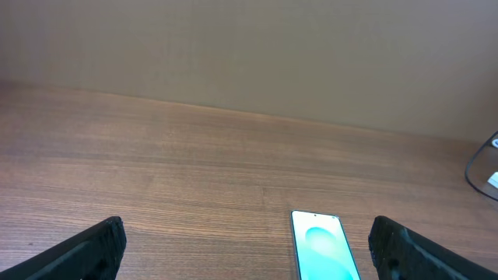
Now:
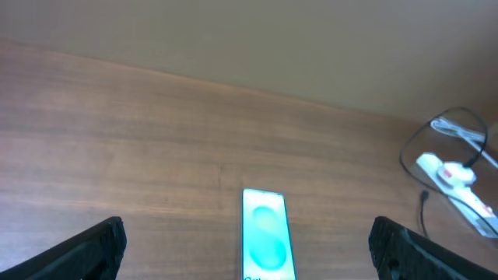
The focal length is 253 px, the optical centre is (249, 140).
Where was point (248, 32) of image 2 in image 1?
[280, 60]
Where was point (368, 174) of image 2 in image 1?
[432, 195]
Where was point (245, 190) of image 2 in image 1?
[294, 212]
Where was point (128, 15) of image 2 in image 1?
[167, 54]
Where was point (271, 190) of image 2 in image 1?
[323, 213]
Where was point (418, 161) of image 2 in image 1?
[490, 181]
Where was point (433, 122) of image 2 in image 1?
[494, 141]
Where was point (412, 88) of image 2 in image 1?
[461, 104]
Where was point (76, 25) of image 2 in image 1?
[123, 68]
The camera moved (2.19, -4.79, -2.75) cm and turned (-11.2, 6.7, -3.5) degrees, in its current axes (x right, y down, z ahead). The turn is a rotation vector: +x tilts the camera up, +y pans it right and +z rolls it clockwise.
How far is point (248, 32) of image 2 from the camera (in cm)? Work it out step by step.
In image 1: (280, 60)
Lens distortion: small
With the camera's turn undone = (280, 60) rotated by (11.2, -6.7, 3.5) degrees = (258, 4)
Disparity in y = 4 − 32 = -28 px
Pixels from centre = 4 − 140 = -136 px
Depth = (focal length × move down − pixels from centre × move ahead) ÷ disparity = (253 × (-4.79) − (-136) × (-2.75)) ÷ (-28) = (-1211.87 − 374) ÷ (-28) = -1585.87 ÷ (-28) = 56.6 cm
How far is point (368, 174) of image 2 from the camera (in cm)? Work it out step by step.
In image 1: (432, 195)
Lens distortion: small
With the camera's turn undone = (432, 195) rotated by (11.2, -6.7, 3.5) degrees = (385, 152)
Disparity in y = 152 − 174 = -22 px
Pixels from centre = 152 − 140 = 12 px
Depth = (focal length × move down − pixels from centre × move ahead) ÷ disparity = (253 × (-4.79) − 12 × (-2.75)) ÷ (-22) = (-1211.87 − (-33)) ÷ (-22) = -1178.87 ÷ (-22) = 53.6 cm
